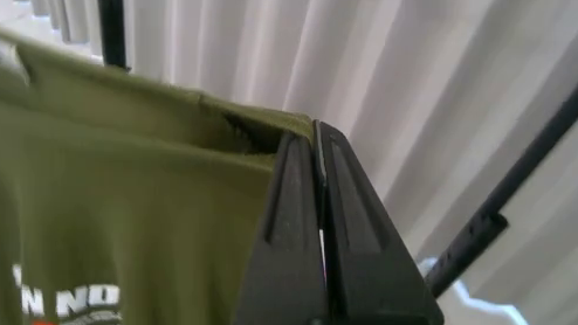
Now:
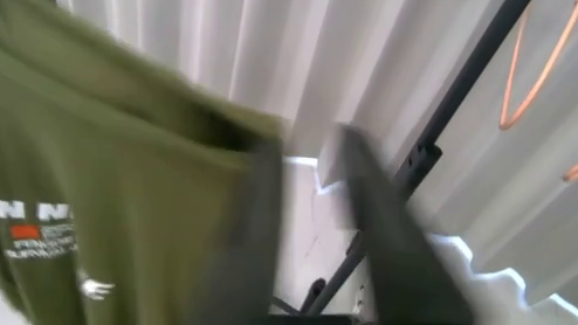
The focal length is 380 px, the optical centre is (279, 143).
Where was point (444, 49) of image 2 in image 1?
[503, 106]
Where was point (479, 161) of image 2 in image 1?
[540, 226]
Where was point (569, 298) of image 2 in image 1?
out of view
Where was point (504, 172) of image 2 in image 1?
[570, 240]
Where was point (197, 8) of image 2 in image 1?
[252, 52]
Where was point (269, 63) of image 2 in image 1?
[319, 109]
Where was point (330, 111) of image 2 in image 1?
[378, 160]
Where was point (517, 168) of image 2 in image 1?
out of view
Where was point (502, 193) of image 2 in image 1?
[567, 263]
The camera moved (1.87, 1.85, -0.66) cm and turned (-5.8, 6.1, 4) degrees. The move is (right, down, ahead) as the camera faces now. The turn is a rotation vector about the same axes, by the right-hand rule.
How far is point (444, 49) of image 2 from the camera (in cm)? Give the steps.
Same point in image 1: (503, 106)
Lens distortion: small
Corrected for the turn = (503, 106) rotated by (5.8, -6.1, -4) degrees = (450, 56)
Shift in y = 56 − 49 = 7 px, too small to triangulate
Depth ≈ 100.2 cm
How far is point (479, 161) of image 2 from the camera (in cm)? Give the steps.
Same point in image 1: (540, 226)
Lens distortion: small
Corrected for the turn = (540, 226) rotated by (5.8, -6.1, -4) degrees = (485, 167)
Shift in x = 485 − 479 = 6 px, too small to triangulate
Depth ≈ 111.8 cm
